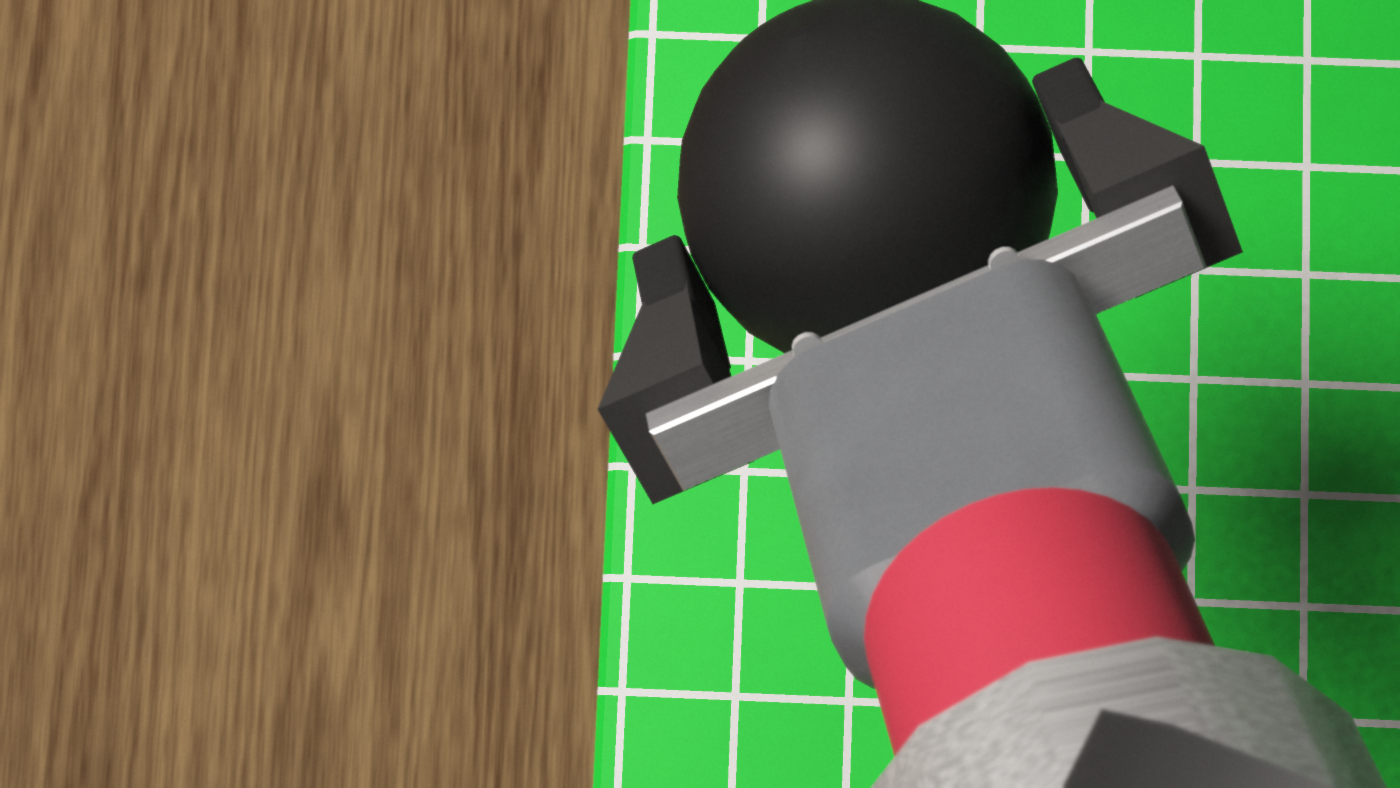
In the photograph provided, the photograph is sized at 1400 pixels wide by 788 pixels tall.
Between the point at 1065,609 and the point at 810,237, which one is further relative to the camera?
the point at 810,237

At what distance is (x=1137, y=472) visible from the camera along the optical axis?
1.175 feet

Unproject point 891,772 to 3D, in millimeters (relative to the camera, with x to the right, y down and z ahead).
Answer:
(23, 45, 310)

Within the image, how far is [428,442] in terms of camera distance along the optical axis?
1410 millimetres

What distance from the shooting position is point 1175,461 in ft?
2.160

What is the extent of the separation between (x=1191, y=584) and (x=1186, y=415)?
43mm

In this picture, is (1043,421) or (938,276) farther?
(938,276)

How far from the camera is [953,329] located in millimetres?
395

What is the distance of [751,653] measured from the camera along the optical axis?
651 millimetres

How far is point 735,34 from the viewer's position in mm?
676

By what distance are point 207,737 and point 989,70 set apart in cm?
102.7

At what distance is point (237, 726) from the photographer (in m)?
1.386

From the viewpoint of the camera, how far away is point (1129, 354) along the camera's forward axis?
663 millimetres

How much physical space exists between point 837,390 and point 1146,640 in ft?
0.331

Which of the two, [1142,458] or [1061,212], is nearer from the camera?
[1142,458]

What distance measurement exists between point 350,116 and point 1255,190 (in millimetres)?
846

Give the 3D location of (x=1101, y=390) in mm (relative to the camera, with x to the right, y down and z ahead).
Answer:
(58, -1, 373)
